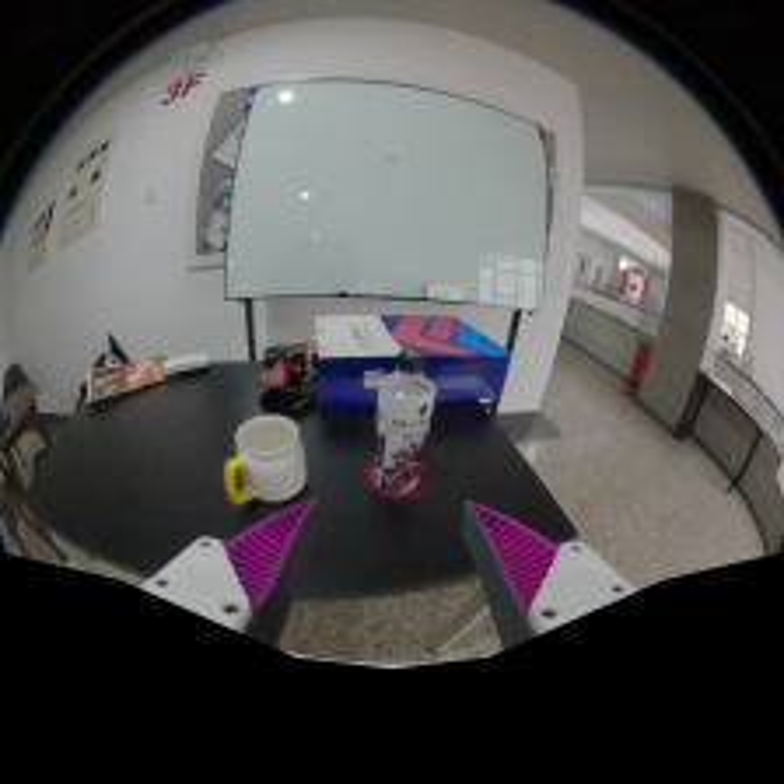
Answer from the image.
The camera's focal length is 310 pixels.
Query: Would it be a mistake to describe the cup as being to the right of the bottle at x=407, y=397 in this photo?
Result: Yes
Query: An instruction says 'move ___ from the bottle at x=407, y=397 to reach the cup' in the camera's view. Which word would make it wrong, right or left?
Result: Right
